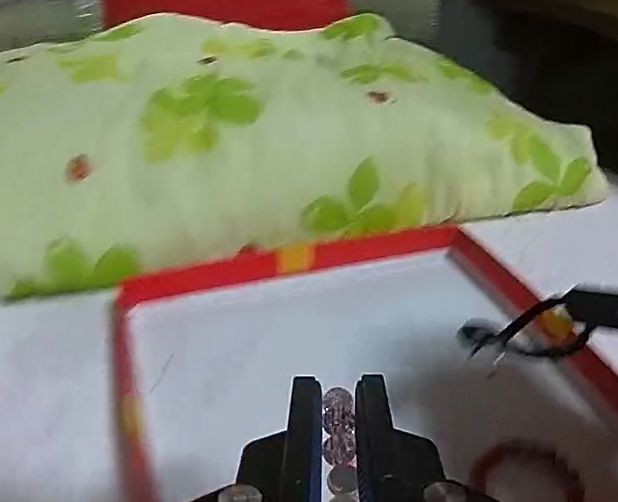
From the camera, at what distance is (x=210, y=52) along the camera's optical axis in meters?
0.559

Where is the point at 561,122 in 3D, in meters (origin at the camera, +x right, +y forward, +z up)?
(0.570, 1.116, 0.293)

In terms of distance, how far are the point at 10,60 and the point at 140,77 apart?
5.99 inches

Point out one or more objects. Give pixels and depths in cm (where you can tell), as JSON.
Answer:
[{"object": "green-flowered pillow", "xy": [170, 167], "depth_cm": 39.8}, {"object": "red bead bracelet", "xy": [529, 482]}]

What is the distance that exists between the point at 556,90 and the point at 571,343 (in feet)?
3.262

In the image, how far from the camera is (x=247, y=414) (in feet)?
0.963

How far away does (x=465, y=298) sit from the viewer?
15.46 inches

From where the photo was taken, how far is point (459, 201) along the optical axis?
0.488 meters

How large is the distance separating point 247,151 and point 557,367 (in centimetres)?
27.7

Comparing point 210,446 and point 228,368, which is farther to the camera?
point 228,368

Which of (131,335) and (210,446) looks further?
(131,335)

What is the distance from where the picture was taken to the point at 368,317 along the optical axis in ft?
1.212

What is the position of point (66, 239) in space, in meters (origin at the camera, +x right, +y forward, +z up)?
(-0.177, 0.369, 0.008)

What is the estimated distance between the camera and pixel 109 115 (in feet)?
1.338

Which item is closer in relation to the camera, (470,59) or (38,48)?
(38,48)

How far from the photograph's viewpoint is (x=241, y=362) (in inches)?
12.97

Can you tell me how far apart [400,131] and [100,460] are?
34.8 cm

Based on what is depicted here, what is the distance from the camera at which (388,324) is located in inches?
14.33
